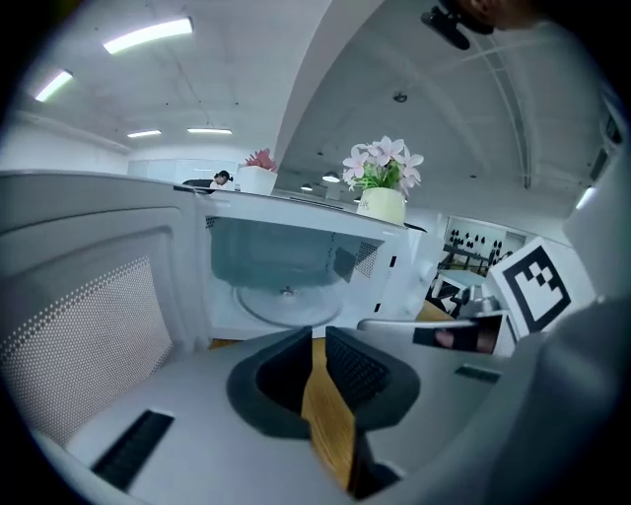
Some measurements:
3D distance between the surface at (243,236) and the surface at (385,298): 38.8 cm
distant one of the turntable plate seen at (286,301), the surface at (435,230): the surface at (435,230)
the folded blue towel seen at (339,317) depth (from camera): not in frame
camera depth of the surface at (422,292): 26.2 cm
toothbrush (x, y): can't see any toothbrush
